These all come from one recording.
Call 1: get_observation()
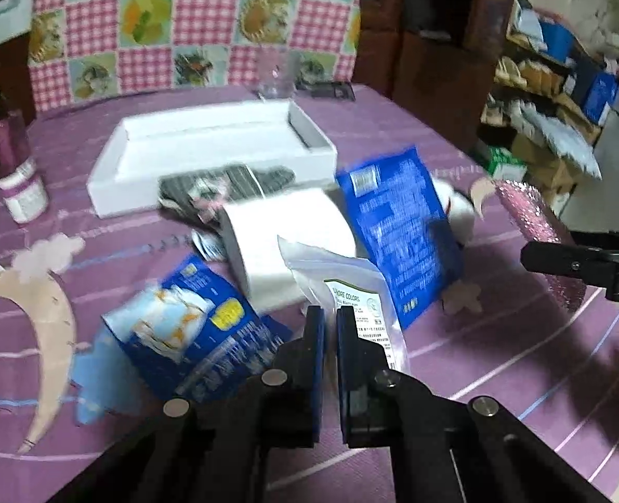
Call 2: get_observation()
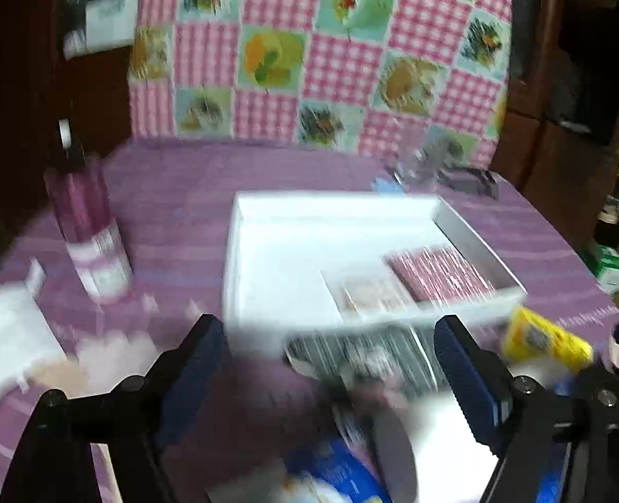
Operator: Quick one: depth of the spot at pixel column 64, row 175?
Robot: ~19.3 centimetres
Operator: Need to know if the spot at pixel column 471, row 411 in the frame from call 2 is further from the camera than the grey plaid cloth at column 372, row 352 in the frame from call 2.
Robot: no
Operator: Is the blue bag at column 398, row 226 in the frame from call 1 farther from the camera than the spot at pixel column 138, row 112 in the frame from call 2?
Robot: no
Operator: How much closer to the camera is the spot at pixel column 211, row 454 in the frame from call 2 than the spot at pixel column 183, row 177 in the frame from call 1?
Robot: 9.2 centimetres
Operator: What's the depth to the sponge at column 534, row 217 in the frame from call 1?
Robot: ~16.3 centimetres
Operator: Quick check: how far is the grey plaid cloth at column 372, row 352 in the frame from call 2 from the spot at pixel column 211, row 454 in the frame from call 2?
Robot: ~13.1 centimetres
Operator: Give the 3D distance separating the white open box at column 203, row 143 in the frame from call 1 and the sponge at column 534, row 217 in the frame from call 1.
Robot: ~40.4 centimetres
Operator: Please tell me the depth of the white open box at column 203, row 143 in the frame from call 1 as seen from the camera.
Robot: ~41.2 centimetres
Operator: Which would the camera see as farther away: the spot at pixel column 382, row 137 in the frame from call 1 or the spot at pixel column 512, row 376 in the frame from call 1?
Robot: the spot at pixel column 382, row 137 in the frame from call 1
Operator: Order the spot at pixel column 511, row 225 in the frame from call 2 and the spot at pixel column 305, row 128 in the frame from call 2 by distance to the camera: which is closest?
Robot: the spot at pixel column 511, row 225 in the frame from call 2
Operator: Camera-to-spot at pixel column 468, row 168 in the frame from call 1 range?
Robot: ~43.2 centimetres
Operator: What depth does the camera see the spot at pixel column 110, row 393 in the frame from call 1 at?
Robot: ~16.8 centimetres
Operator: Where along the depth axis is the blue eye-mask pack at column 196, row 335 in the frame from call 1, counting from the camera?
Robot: ~20.4 centimetres
